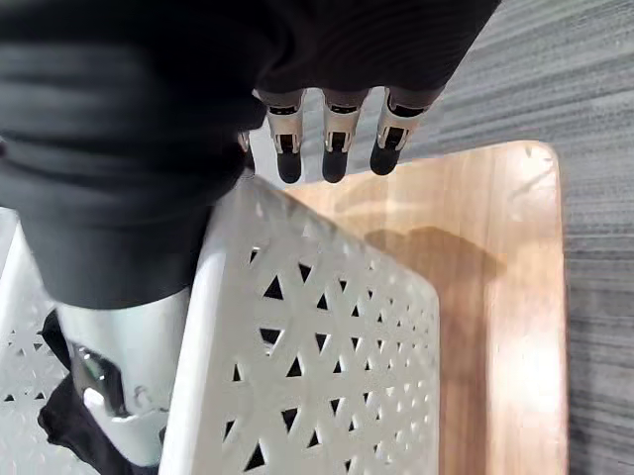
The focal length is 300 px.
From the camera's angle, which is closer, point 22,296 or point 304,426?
point 304,426

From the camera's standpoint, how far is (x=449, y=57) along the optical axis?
7.5 centimetres

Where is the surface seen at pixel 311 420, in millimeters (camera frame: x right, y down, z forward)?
(1, 42, 74)

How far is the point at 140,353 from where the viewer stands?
0.05m

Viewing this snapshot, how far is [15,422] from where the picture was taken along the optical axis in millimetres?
195

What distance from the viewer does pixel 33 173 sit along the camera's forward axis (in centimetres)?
4.1

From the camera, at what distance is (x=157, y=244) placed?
49mm

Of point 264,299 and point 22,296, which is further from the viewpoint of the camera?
point 22,296

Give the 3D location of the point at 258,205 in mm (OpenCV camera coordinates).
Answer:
(-11, -9, 63)

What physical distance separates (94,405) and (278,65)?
73 mm

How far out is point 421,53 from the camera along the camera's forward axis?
0.07m

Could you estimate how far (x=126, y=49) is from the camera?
0.130 feet

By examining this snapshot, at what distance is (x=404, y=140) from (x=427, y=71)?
0.242 feet

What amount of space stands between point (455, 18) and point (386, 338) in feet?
0.30

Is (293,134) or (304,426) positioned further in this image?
(293,134)

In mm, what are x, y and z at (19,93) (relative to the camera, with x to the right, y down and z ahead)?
(-38, -20, 38)

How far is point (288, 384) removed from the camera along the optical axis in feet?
0.22

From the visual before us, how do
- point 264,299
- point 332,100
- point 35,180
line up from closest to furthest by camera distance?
point 35,180 → point 264,299 → point 332,100

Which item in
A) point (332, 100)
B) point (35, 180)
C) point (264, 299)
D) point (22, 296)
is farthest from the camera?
point (22, 296)

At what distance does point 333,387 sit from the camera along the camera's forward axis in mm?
83

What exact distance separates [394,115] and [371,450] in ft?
0.41

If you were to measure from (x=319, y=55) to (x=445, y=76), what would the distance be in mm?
42

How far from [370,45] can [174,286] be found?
0.202ft
